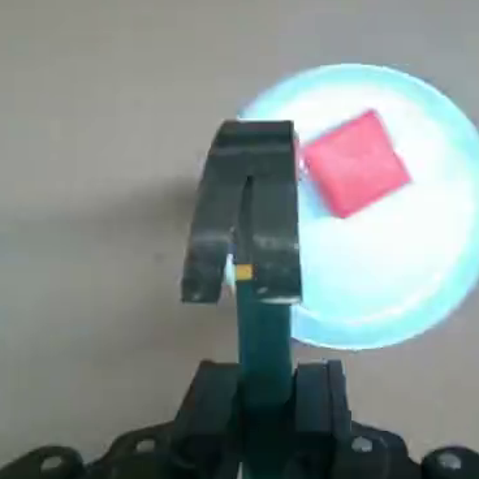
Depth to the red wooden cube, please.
Depth: 287 mm.
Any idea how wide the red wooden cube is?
50 mm wide.
